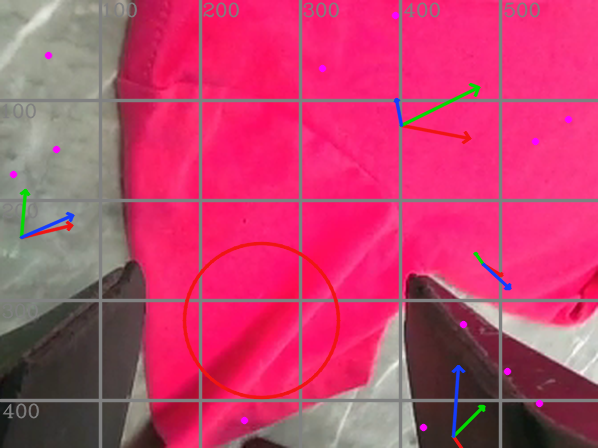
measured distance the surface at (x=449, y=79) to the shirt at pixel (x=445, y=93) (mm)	7
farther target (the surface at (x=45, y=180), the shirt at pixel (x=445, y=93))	shirt at pixel (x=445, y=93)
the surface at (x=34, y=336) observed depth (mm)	104
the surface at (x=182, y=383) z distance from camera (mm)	297
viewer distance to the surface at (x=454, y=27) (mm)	324
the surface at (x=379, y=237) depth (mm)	340
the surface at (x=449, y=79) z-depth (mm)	336
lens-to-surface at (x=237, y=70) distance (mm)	250
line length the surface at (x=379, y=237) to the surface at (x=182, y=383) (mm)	116
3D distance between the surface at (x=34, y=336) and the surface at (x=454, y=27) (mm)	270
